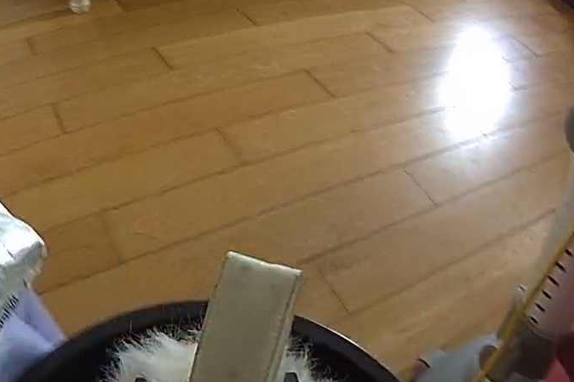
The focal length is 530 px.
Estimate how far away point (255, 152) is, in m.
1.030
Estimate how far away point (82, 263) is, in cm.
86.0
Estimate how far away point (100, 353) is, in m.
0.298
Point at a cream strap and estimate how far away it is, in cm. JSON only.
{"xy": [244, 337], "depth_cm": 10.0}
